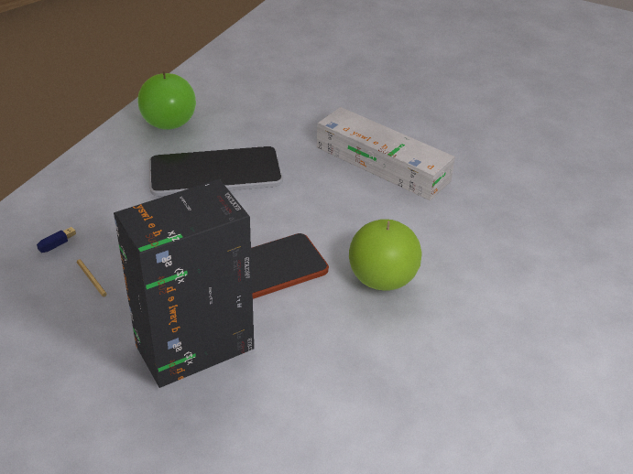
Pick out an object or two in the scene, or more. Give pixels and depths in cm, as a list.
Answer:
- plug (55, 240): 92.1 cm
- box (386, 153): 101.1 cm

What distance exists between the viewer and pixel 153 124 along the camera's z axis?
1083 mm

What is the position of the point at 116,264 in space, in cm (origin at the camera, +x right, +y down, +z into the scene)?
(-21.4, 3.0, 91.1)

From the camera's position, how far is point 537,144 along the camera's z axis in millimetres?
1102

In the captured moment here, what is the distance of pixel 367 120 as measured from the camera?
3.489 ft

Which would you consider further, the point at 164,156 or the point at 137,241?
the point at 164,156

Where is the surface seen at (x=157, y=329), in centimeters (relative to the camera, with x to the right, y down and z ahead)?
(-13.8, 8.1, 73.9)

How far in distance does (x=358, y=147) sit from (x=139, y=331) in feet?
1.26

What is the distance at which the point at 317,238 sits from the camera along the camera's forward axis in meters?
0.95

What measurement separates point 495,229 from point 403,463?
338 millimetres

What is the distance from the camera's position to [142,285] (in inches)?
27.74

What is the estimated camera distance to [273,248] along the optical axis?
36.40 inches

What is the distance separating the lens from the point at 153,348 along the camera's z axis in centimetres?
75.0

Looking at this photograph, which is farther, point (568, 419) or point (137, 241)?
point (568, 419)

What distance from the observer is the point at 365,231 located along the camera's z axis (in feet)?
2.84

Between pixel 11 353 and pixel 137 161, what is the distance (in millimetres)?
321

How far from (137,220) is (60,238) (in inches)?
10.04

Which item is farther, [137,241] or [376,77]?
[376,77]
